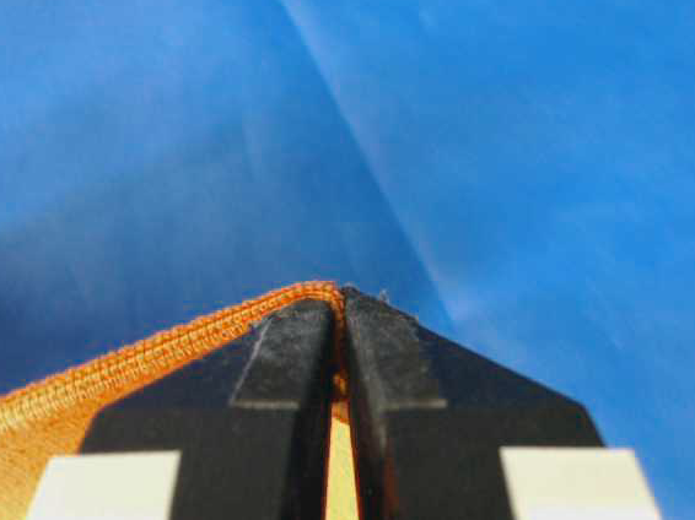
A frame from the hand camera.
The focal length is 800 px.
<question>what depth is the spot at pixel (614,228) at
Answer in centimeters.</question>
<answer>Around 25.6 cm</answer>
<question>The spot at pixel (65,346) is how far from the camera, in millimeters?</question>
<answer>Around 246 mm</answer>
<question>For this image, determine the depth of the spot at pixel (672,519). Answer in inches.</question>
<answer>Around 9.5 in</answer>
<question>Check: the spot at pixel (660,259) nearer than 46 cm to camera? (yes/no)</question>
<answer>Yes</answer>
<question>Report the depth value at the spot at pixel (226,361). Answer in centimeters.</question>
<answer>Around 9.8 cm</answer>
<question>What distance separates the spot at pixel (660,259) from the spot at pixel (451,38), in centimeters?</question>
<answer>Around 9.9 cm</answer>
